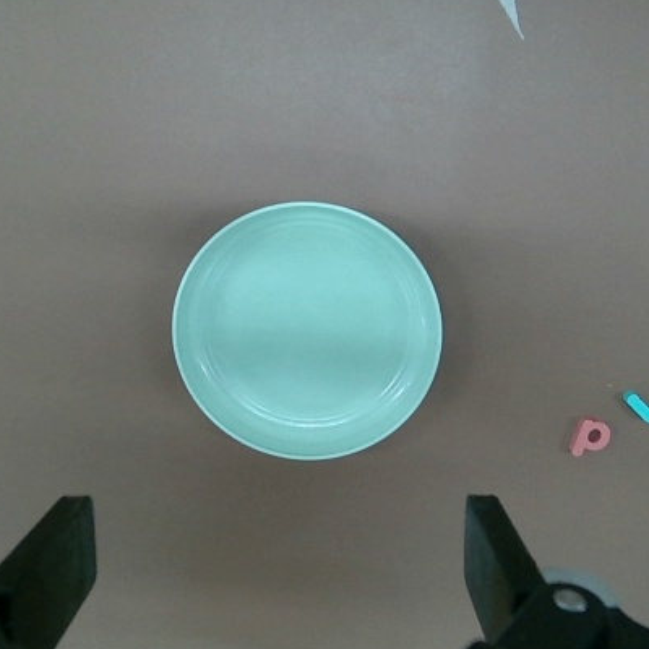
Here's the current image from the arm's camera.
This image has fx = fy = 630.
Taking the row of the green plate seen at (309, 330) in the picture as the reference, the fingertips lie below it.
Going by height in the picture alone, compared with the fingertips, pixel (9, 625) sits lower.
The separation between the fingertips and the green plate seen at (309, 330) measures 31.8 cm.
